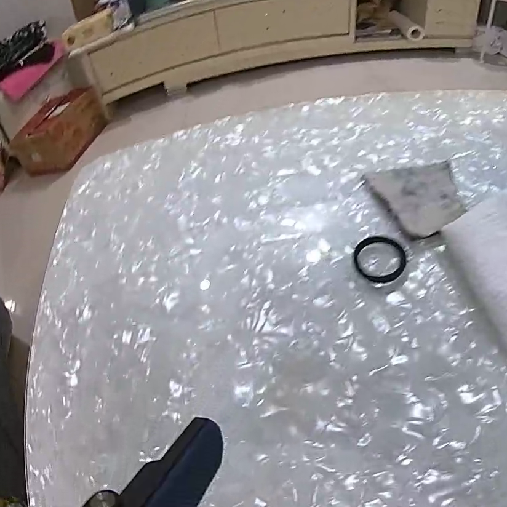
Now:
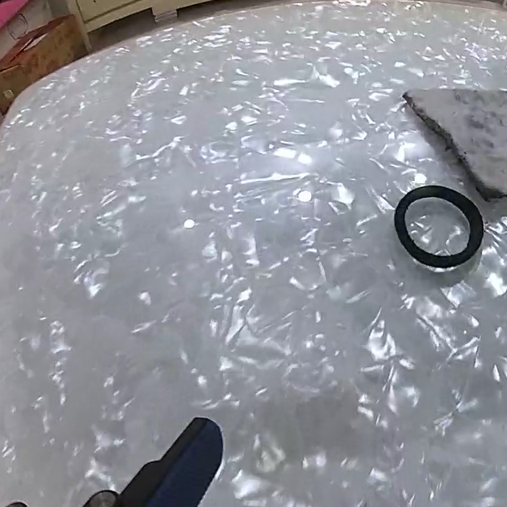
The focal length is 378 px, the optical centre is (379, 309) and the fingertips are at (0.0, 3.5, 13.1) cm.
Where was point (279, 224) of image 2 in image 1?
[284, 264]
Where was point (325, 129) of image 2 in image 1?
[312, 205]
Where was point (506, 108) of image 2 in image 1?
[432, 177]
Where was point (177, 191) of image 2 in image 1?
[221, 247]
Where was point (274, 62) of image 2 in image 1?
[276, 157]
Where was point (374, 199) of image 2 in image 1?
[342, 247]
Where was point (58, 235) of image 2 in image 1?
[140, 273]
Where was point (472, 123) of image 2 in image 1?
[406, 192]
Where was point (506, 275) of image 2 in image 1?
[425, 286]
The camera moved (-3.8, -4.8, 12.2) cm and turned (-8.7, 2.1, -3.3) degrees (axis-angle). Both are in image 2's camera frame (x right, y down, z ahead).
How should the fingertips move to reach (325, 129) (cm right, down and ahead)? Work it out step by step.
In image 1: (312, 205)
Lens distortion: noticeable, but triangulation still works here
Corrected for the turn = (312, 205) rotated by (8.7, -2.1, 3.3) degrees = (302, 135)
Shift in x = 302 - 325 = -23 px
Pixels from centre = 302 - 379 = -77 px
Depth = (focal length * move right - pixels from centre * move ahead) / shift = (378 * (-3.8) - (-77) * 12.2) / (-23) = (-1436.4 - (-939.4)) / (-23) = -497 / (-23) = 21.6 cm
Right of the camera ≈ -3.4 cm
Down from the camera ≈ -11.3 cm
Offset = (right, down, depth) - fingertips = (-3.4, -11.3, 21.6) - (0.0, 3.5, 13.1) = (-3.4, -14.8, 8.5) cm
Between the fingers? no
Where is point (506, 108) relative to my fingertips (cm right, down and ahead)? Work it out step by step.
In image 1: (432, 177)
Lens distortion: too large to triangulate
Estimated depth ≈ 22.7 cm
Right of the camera ≈ 8.9 cm
Down from the camera ≈ -14.1 cm
Offset = (right, down, depth) - fingertips = (8.9, -14.1, 22.7) - (0.0, 3.5, 13.1) = (8.9, -17.6, 9.6) cm
Between the fingers? no
